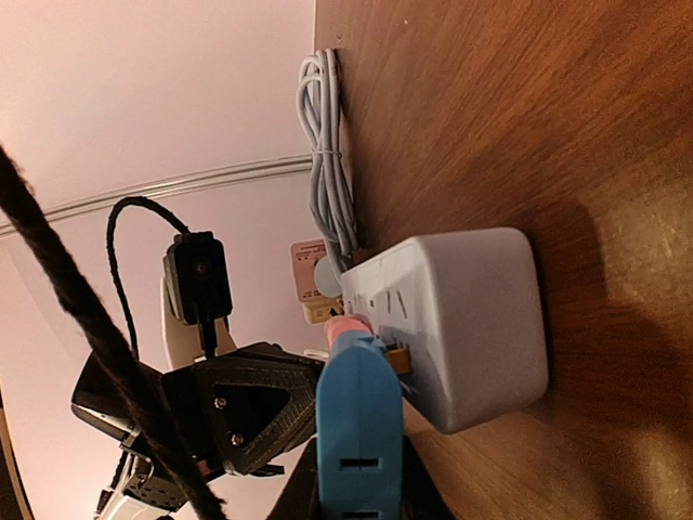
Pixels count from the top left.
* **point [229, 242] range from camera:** 77 cm.
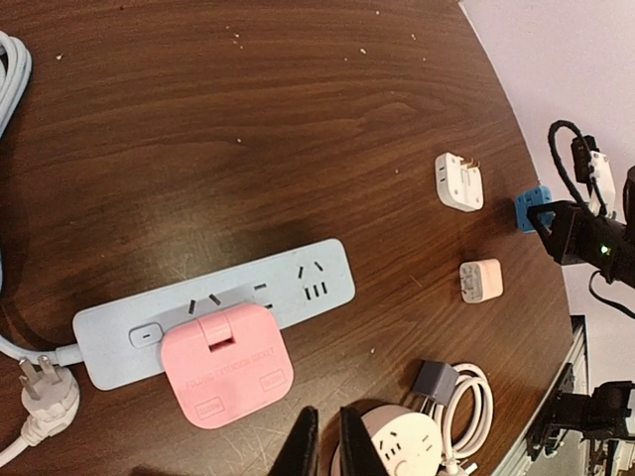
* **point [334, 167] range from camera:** 26 cm.
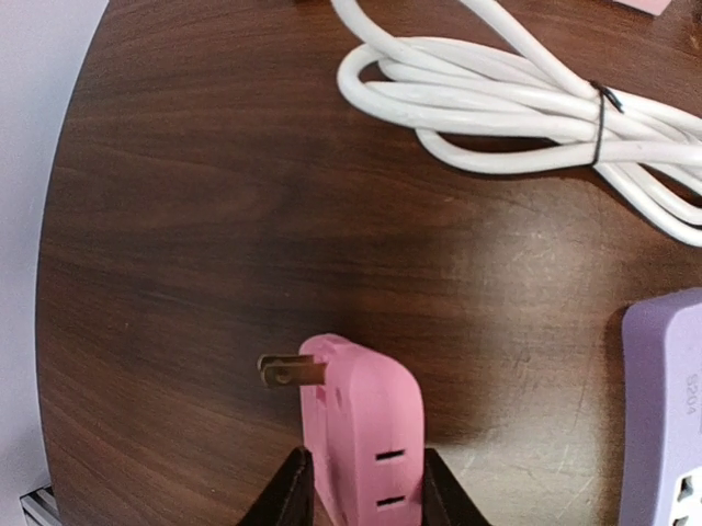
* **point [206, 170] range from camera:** 15 cm.
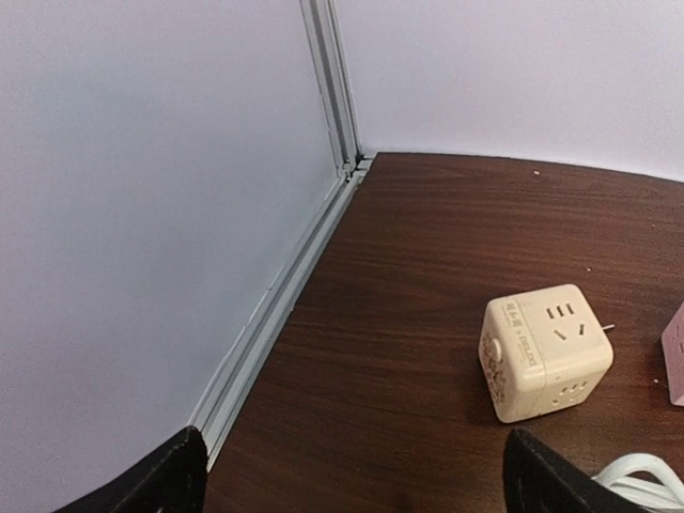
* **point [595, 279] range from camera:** 25 cm.
